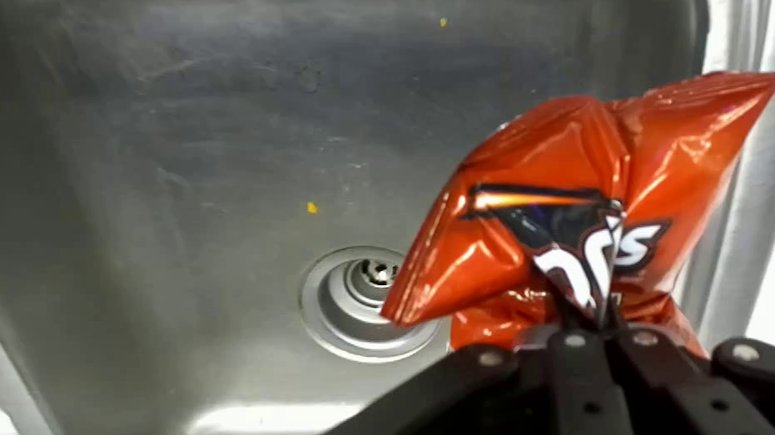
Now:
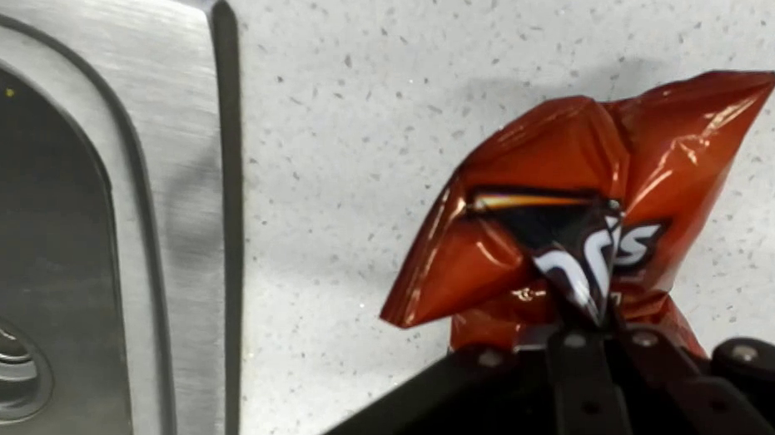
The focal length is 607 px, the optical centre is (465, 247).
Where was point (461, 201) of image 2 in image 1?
moved
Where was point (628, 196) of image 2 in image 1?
moved
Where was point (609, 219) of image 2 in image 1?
moved
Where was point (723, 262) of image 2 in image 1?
out of view
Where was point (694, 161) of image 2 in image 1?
moved
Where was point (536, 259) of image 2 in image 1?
moved
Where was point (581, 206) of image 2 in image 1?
moved
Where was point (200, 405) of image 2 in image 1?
[728, 251]
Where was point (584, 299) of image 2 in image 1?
moved
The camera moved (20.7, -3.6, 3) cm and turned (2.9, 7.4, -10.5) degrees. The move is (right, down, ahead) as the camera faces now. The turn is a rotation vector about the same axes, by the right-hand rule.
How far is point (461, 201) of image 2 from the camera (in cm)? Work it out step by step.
Same point in image 1: it moved, so can't triangulate
Estimated depth ≈ 14.3 cm
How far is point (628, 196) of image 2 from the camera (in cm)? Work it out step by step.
Same point in image 1: it moved, so can't triangulate
Estimated depth ≈ 14.2 cm
